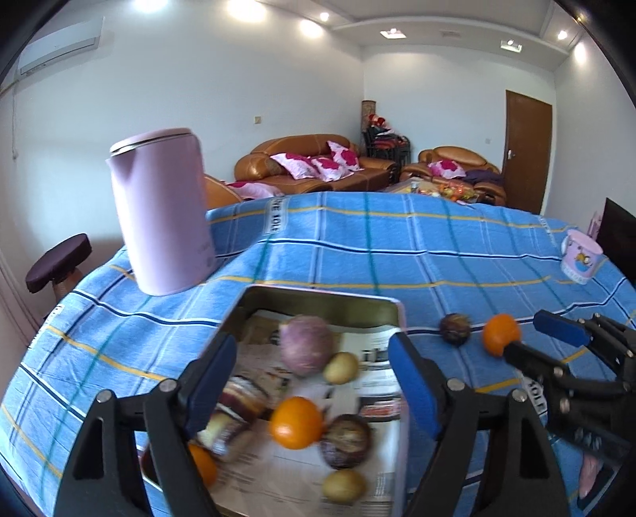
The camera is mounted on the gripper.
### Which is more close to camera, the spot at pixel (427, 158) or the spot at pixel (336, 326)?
The spot at pixel (336, 326), it seems.

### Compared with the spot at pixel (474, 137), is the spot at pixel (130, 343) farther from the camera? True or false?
False.

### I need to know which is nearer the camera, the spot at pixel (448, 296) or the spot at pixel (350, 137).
Pretty sure it's the spot at pixel (448, 296).

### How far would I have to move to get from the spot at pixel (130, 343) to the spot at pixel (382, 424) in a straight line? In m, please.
About 0.268 m, straight-line.

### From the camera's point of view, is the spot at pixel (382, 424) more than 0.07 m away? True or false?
True.

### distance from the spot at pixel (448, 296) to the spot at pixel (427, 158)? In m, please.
Approximately 3.780 m.

